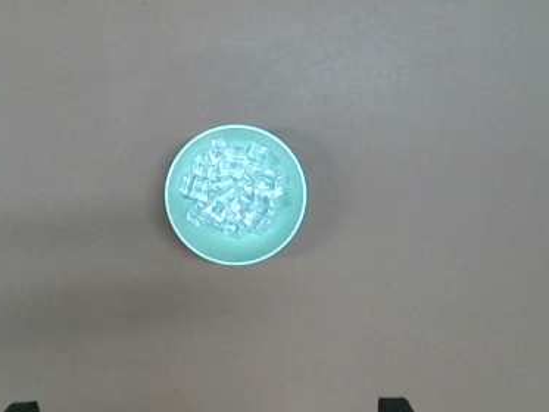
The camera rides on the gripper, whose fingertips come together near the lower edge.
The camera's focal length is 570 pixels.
(1) How far would my fingertips travel in a straight line to get to the pale green bowl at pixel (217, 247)?
[1] 0.205 m
[2] 0.410 m
Solution: 2
